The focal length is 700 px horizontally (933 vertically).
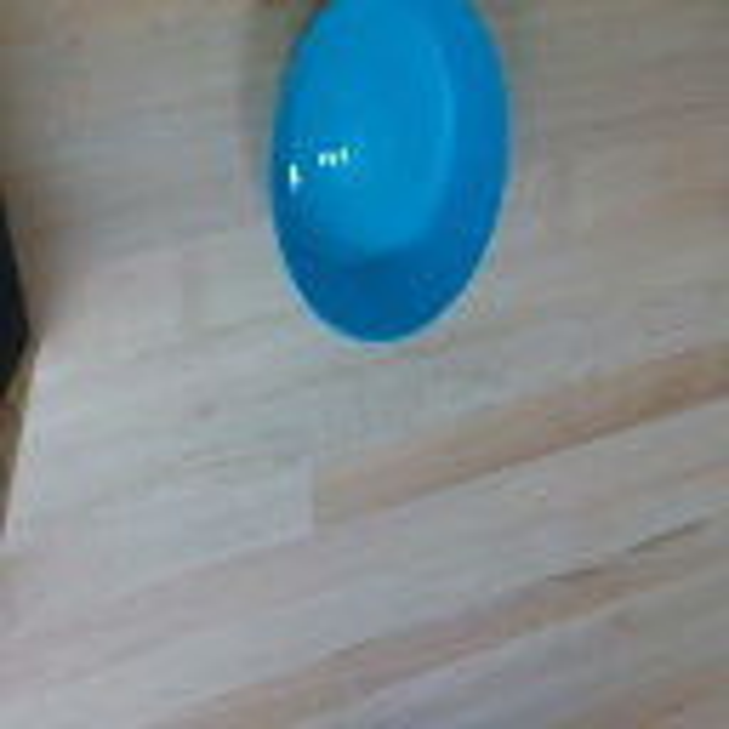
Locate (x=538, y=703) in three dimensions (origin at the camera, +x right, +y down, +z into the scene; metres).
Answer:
(0.122, 0.180, 0.500)

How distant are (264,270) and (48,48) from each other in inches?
4.43

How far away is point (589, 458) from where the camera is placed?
43.9cm

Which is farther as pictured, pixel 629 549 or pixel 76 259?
pixel 629 549

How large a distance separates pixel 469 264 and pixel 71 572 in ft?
0.753

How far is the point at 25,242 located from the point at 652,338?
34.0 cm

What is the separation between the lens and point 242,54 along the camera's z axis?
0.997 feet

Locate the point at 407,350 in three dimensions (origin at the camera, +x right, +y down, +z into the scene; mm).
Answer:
(22, -5, 373)

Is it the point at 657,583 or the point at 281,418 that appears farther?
the point at 657,583

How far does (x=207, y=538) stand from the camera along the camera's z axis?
0.374m

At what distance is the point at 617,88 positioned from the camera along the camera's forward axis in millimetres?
365

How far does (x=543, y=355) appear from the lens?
40.3 centimetres

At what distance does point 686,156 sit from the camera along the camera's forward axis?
0.391 metres

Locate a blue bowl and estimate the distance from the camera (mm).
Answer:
[390, 162], 338 mm

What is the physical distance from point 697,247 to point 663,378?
0.063 meters

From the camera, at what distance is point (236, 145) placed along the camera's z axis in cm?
31.4

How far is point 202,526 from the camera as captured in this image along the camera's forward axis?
0.370 meters

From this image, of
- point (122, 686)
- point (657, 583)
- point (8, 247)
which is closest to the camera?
point (8, 247)
